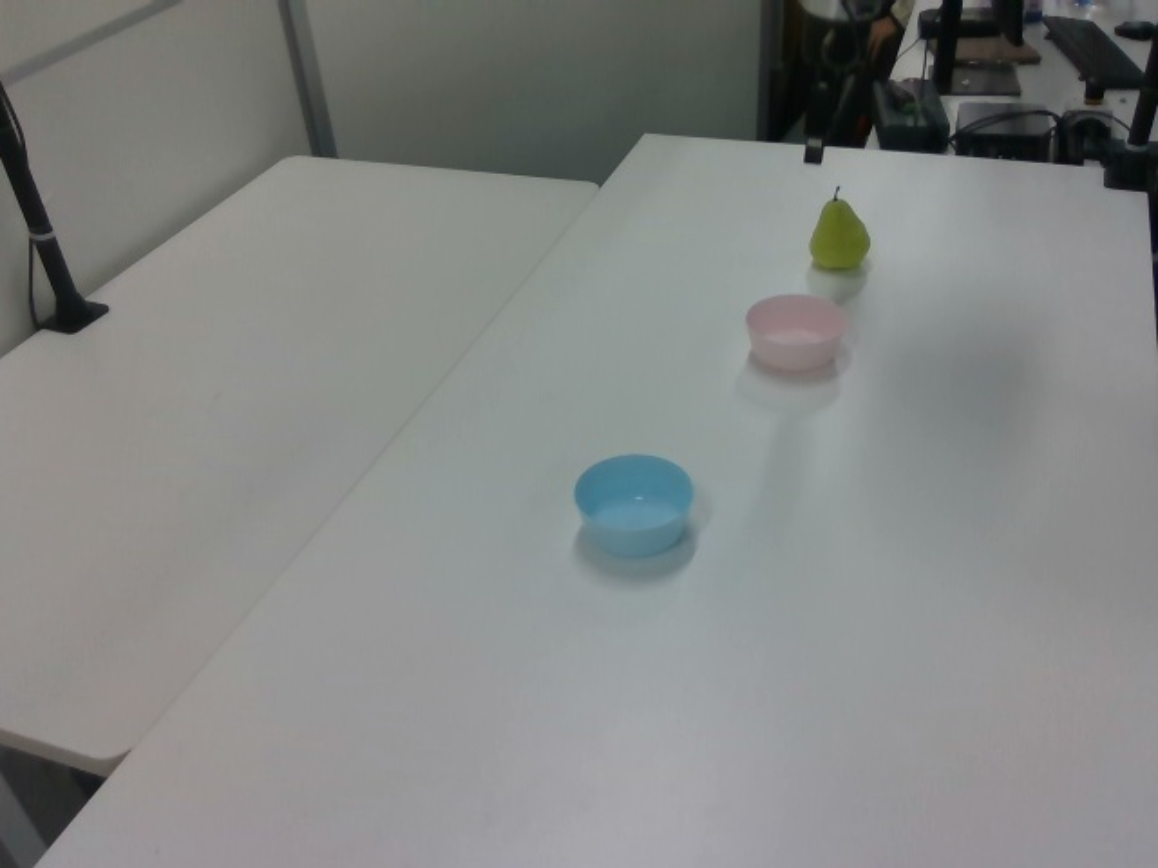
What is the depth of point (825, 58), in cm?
124.0
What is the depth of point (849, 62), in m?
1.242
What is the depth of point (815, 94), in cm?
123.7
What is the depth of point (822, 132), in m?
1.257
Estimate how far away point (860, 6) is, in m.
1.195
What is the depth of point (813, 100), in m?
1.241
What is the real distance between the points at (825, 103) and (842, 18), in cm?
9.0
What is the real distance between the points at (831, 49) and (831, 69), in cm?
2.3
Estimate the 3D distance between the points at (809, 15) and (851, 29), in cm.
5.6
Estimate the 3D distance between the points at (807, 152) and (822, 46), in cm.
12.1
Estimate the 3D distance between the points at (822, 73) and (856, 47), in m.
0.045
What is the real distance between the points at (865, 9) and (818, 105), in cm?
11.0
